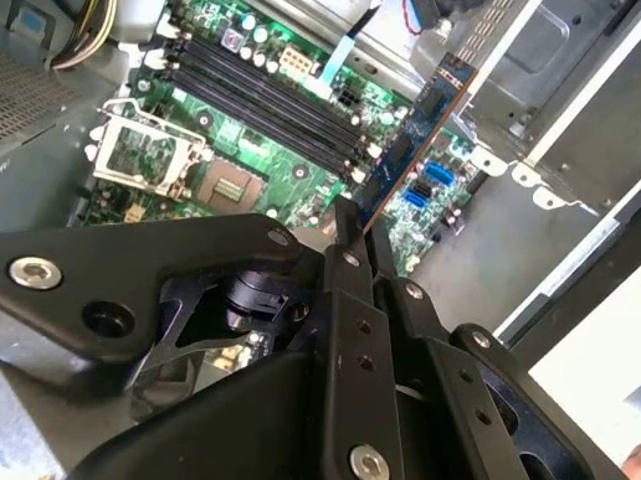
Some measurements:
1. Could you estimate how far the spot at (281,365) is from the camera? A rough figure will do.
Roughly 8 cm.
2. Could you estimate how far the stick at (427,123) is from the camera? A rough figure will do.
Roughly 14 cm.
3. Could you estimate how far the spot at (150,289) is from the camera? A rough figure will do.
Roughly 8 cm.
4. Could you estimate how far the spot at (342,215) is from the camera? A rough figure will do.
Roughly 15 cm.
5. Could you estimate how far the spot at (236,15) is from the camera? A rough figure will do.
Roughly 31 cm.
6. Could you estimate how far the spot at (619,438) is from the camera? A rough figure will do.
Roughly 77 cm.
